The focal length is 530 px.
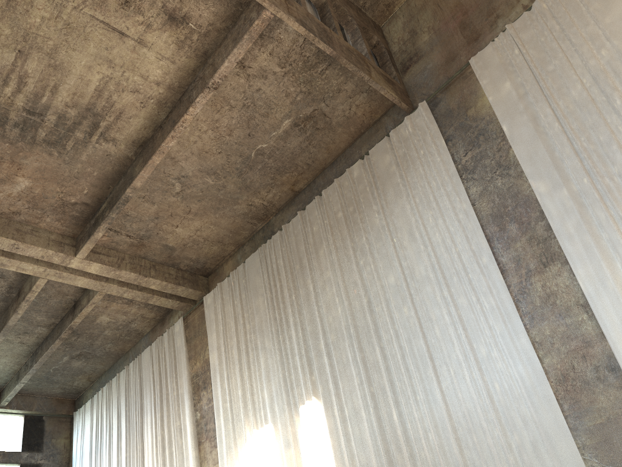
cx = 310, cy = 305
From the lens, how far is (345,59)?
909cm

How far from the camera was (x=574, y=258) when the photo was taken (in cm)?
729

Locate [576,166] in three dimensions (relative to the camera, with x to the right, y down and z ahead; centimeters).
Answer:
(375, -196, 754)

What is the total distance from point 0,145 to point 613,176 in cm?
1035

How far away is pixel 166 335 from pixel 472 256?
32.8 feet

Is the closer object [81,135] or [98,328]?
[81,135]

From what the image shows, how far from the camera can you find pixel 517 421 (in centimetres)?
736

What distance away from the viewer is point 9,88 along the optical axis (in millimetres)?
9054

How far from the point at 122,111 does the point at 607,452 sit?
9525 millimetres

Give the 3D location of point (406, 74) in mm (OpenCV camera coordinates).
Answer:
(1935, -4672, 10796)

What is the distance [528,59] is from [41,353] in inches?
582

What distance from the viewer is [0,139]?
389 inches

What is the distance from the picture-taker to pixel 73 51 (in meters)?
8.71

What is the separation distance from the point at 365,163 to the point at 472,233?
3.29 metres

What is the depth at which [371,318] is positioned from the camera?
9779 mm

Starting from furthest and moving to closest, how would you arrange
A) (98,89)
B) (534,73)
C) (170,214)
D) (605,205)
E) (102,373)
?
(102,373), (170,214), (98,89), (534,73), (605,205)

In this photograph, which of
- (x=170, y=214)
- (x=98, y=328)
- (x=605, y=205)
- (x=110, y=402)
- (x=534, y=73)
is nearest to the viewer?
(x=605, y=205)

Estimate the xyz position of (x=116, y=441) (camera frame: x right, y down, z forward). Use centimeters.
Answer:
(-596, 415, 1639)

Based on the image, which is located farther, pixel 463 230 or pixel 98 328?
pixel 98 328

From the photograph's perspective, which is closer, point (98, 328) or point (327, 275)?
point (327, 275)

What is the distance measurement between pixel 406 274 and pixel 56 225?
26.2ft

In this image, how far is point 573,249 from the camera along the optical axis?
734cm

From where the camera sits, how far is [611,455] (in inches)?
260
